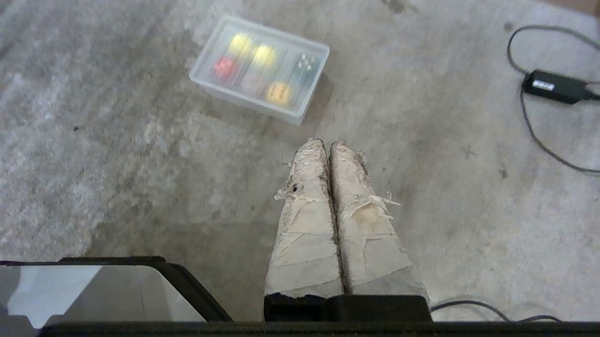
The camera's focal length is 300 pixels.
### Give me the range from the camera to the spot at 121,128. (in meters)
0.714 m.

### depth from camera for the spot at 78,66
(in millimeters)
765 mm.

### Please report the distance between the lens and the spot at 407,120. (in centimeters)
68.5 cm.

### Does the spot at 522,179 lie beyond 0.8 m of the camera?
No.

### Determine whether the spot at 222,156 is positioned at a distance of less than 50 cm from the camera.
No.

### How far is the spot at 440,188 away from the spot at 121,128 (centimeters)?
74.2 cm.

